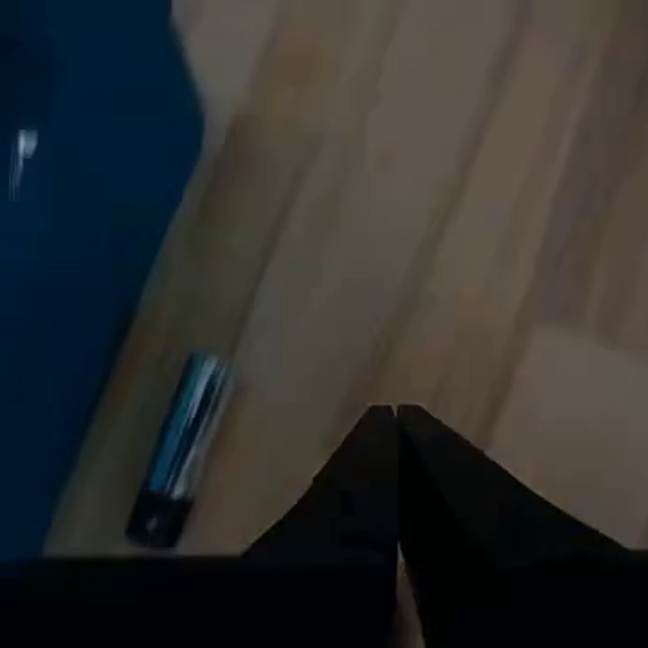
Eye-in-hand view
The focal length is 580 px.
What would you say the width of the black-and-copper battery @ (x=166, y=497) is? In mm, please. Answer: About 13 mm.
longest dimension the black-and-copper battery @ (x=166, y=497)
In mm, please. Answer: About 50 mm.
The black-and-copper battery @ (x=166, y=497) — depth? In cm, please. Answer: About 14.6 cm.
